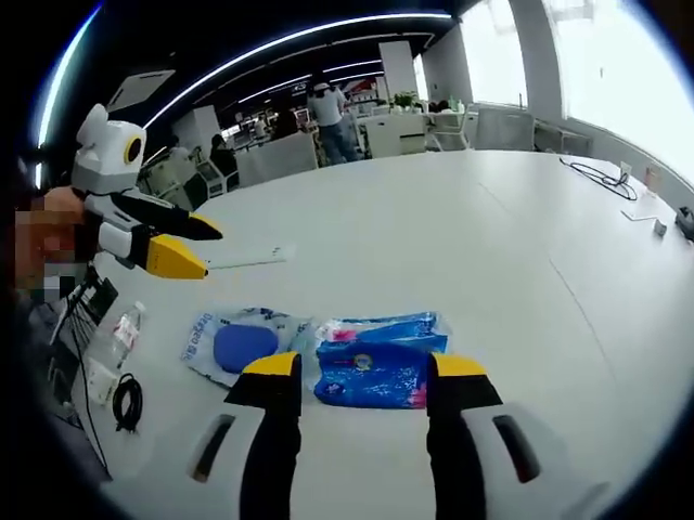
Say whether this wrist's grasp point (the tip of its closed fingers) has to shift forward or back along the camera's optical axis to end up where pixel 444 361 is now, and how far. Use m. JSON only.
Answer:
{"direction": "back", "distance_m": 0.039}

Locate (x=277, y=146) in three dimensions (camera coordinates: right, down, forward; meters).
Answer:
(-0.403, -0.527, 1.004)

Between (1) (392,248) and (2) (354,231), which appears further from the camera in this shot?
(2) (354,231)

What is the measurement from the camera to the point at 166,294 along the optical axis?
0.404 m

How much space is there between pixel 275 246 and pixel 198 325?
0.233 metres

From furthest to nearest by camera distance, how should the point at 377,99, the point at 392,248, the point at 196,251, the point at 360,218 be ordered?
the point at 377,99, the point at 196,251, the point at 360,218, the point at 392,248

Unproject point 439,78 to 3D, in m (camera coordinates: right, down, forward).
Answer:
(1.944, -4.158, 4.037)

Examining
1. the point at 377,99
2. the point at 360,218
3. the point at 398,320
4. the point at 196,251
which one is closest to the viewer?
the point at 398,320

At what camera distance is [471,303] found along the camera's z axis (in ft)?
0.844

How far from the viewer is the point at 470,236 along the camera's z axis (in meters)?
0.362

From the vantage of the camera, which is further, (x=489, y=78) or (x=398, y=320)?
(x=489, y=78)

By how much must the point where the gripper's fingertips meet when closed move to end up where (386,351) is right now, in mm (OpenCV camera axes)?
(17, 42, 82)

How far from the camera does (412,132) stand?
4501 mm

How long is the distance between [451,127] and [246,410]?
10.661 feet

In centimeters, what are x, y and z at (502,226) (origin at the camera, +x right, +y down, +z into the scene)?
(26.9, -4.8, 36.4)

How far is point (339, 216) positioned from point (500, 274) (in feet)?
1.156

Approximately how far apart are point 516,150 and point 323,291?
65.79 inches

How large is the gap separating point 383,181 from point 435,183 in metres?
0.152

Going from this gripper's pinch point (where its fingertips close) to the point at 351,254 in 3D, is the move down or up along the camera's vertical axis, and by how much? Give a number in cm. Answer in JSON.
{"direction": "up", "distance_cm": 5.3}

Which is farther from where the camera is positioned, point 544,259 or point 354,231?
point 354,231

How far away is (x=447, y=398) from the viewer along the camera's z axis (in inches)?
2.58

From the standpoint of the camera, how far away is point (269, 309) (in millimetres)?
318

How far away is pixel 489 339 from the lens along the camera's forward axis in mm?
212

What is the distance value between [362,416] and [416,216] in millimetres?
372

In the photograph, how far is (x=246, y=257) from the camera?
45.0 cm

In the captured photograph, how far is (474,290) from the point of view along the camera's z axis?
10.69 inches

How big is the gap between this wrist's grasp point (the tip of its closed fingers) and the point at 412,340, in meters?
0.093
